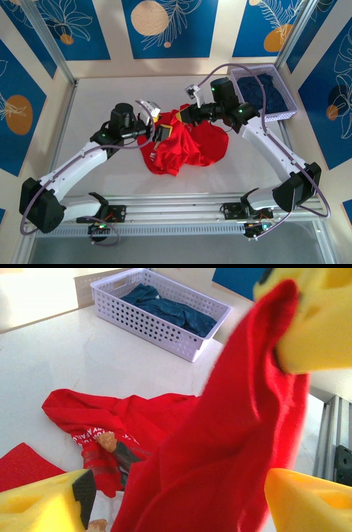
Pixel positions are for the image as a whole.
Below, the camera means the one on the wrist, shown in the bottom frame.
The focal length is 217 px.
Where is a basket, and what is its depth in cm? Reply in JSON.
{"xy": [160, 329], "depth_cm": 53.9}
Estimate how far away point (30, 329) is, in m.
0.501
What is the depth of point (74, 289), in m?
0.570
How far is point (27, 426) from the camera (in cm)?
34.9
